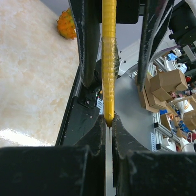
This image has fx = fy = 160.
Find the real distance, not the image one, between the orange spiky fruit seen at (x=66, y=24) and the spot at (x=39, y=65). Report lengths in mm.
approximately 194 millimeters
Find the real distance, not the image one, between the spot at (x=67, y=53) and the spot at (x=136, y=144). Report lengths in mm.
approximately 592 millimeters
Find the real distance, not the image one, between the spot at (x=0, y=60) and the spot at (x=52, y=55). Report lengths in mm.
approximately 174 millimeters
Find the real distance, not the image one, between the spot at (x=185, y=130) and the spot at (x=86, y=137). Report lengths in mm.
approximately 3276 millimeters
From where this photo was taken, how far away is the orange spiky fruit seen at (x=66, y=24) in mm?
approximately 584 millimeters
